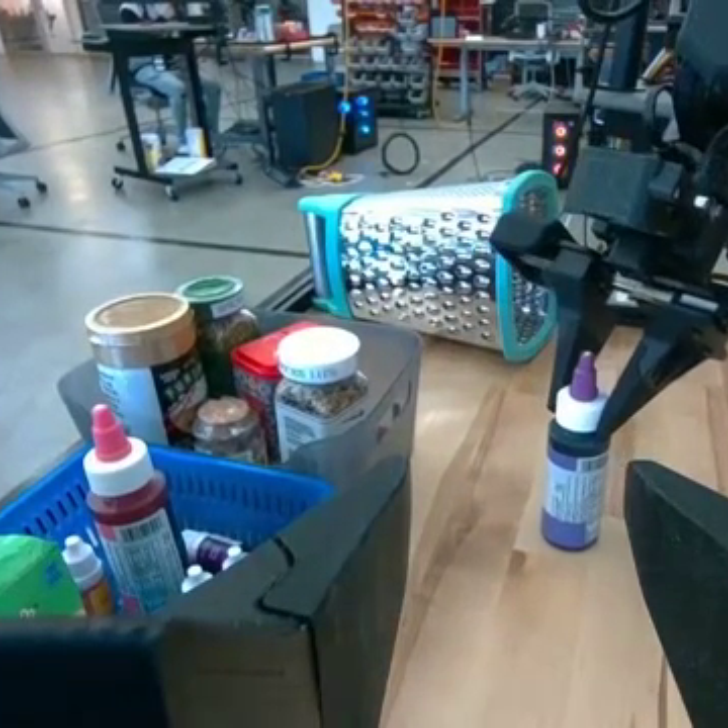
For someone facing the camera, would it be right to tell them the bottle at column 128, row 506 is on their right compared to the white-lidded jar at column 322, row 387?
Yes
If the camera focused exactly on the bottle at column 128, row 506, would the green-lidded jar at column 215, row 292 be blurred because it lies in front of the focus or behind the focus?
Behind the focus
Does nudging the white-lidded jar at column 322, row 387 on its left side, as the camera sees it, move it farther or closer, relative to the bottle at column 128, row 506?
Farther
